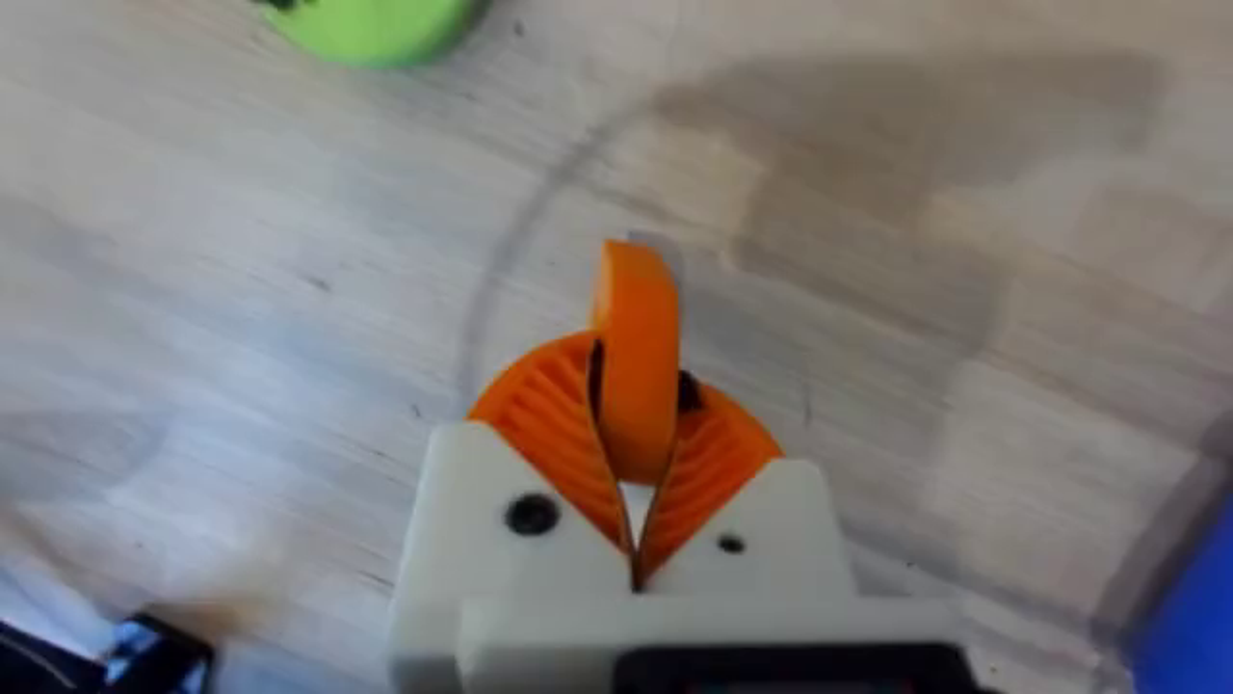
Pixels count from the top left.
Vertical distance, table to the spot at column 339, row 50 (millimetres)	19
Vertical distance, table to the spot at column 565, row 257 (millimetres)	0
